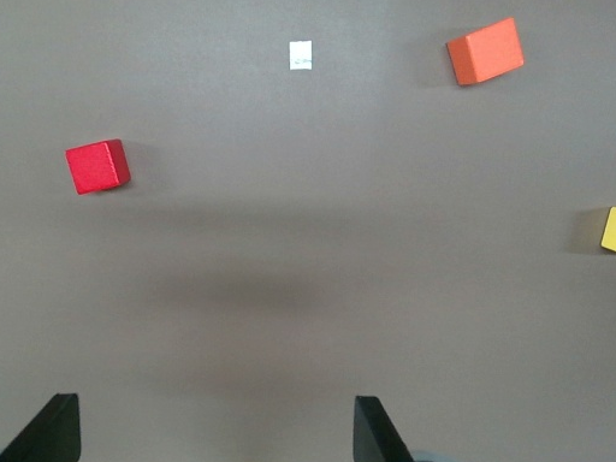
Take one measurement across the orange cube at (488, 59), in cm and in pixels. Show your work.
True size: about 5.1 cm
Edge pixels: (477, 30), (495, 77)
Apparent size = sqrt((495 - 477)^2 + (77 - 30)^2) = 50 px
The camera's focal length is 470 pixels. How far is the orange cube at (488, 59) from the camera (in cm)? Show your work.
Depth = focal length * true size / apparent size = 470 * 5.1 / 50 = 47.9 cm
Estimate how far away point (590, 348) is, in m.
0.600
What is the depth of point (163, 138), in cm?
53.4
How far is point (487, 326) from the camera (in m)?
0.593
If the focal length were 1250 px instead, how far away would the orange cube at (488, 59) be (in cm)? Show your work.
Depth = focal length * true size / apparent size = 1250 * 5.1 / 50 = 127.5 cm
